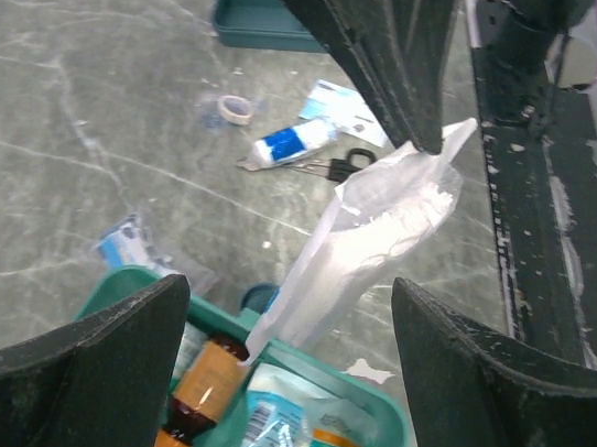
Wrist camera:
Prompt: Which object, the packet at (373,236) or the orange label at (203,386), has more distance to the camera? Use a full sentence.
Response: Of the packet at (373,236) and the orange label at (203,386), the one sitting further away is the orange label.

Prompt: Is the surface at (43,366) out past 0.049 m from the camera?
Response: yes

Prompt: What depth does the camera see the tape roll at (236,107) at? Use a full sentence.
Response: From where the picture was taken, the tape roll at (236,107) is about 0.484 m away.

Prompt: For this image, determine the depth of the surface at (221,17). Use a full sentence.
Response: Seen from the camera, the surface at (221,17) lies at a depth of 0.549 m.

